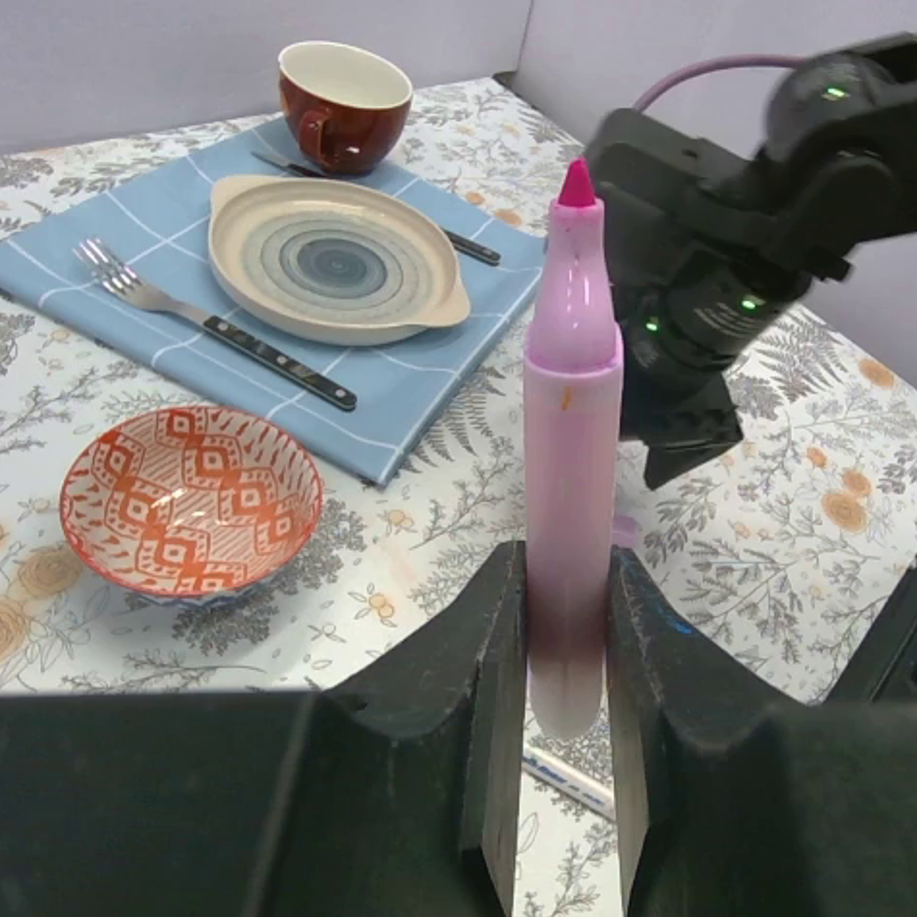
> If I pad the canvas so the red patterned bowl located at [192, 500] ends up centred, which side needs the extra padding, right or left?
left
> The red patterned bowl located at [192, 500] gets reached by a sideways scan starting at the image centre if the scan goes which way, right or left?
left
